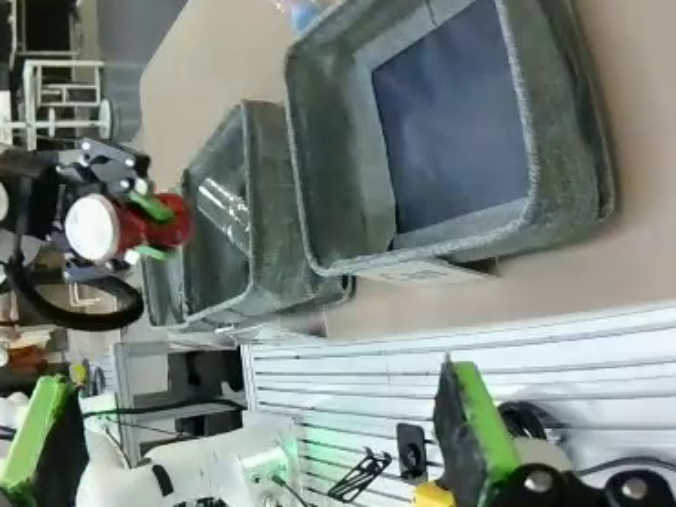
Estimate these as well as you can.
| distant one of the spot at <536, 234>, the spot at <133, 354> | The spot at <133, 354>. |
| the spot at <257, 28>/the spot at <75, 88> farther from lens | The spot at <75, 88>. |
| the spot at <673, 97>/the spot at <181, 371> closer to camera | The spot at <673, 97>. |
